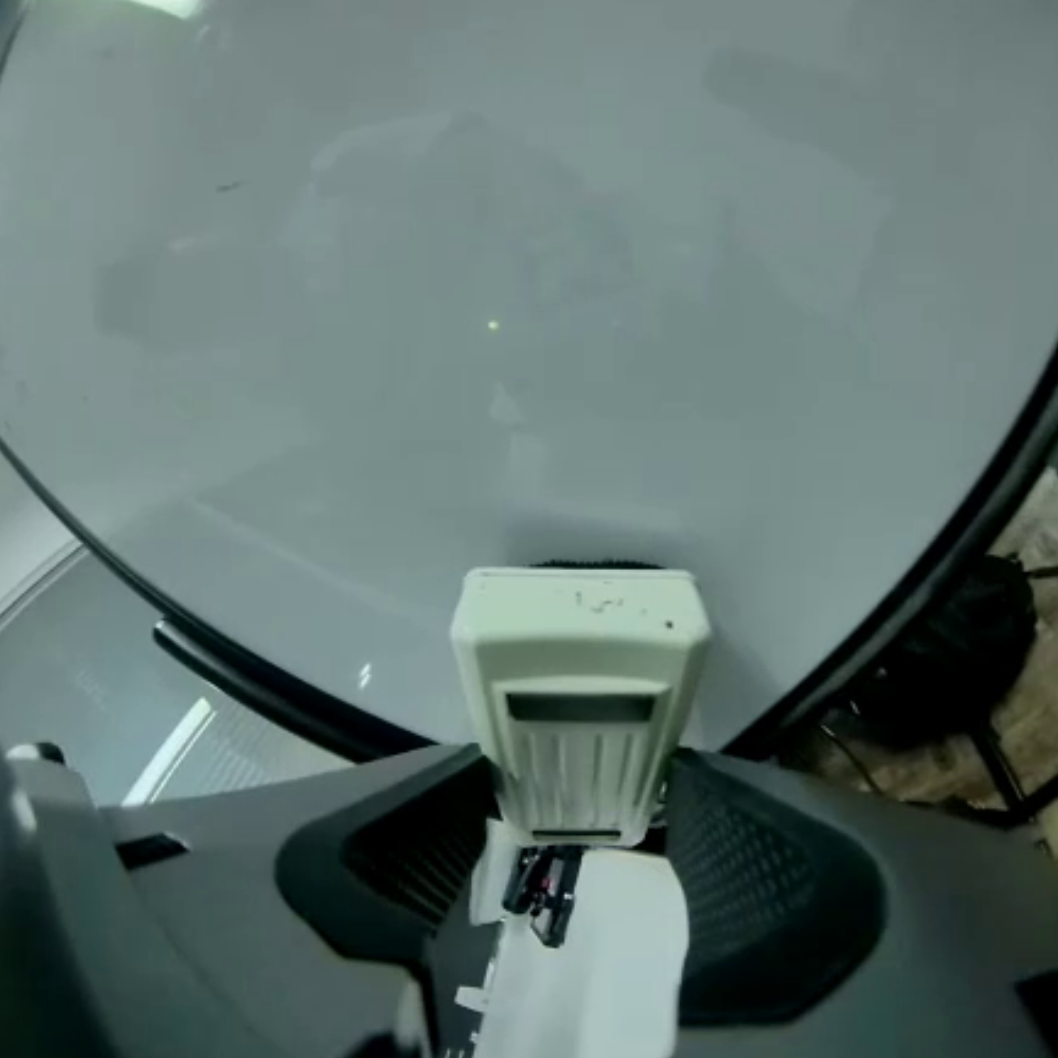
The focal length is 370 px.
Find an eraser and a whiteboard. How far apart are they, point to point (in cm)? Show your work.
Eraser: at (580, 663), depth: about 7.1 cm
Whiteboard: at (533, 245), depth: about 5.8 cm
Gap across the image: about 8.3 cm
Depth gap = 7.1 - 5.8 = 1.3 cm
Total distance = sqrt(gap across the image^2 + depth gap^2) = sqrt(8.3^2 + 1.3^2) = 8.4 cm
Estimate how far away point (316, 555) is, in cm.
11.1
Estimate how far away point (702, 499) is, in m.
0.082
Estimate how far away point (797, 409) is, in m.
0.068
